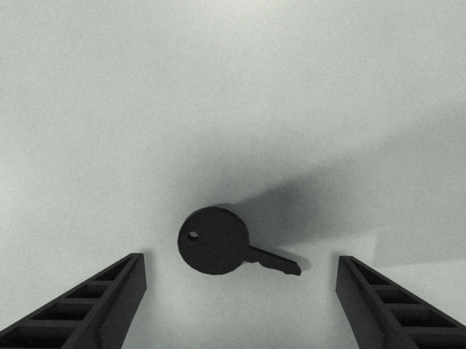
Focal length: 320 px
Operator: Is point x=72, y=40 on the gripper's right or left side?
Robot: Looks like left.
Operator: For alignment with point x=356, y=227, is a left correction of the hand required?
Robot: No.
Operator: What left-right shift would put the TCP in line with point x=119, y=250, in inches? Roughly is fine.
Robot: Best guess: 2 inches left.
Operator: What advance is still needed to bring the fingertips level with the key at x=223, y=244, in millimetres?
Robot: About 8 millimetres, forward only.
